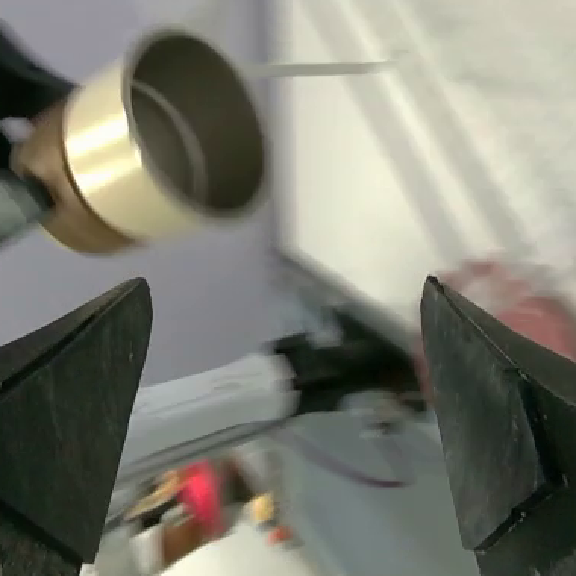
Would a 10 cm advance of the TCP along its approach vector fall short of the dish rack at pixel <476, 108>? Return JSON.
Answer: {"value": true}
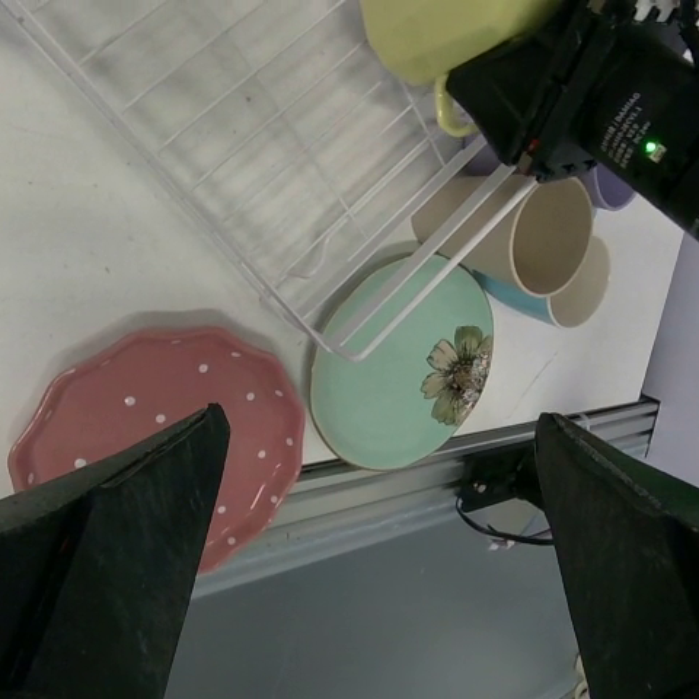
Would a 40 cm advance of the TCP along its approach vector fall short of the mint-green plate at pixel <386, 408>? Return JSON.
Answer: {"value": false}
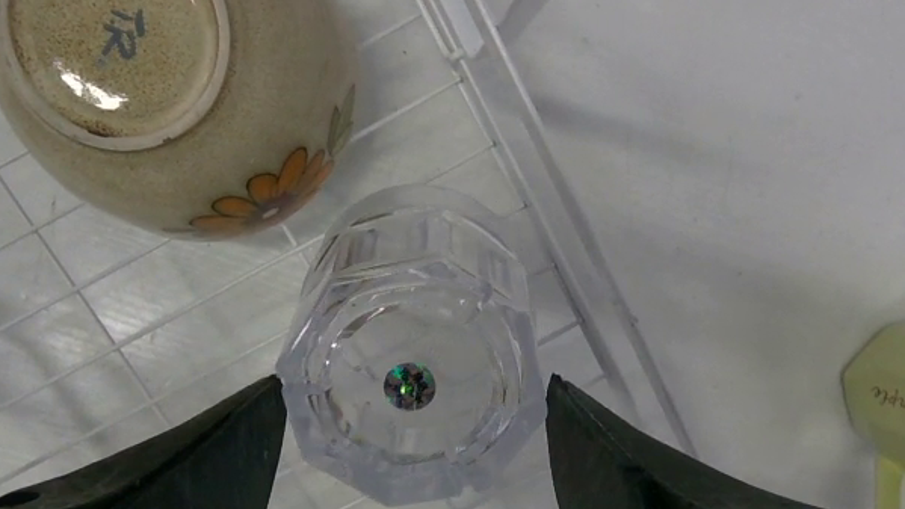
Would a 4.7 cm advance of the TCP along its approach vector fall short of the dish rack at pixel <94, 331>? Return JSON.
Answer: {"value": true}
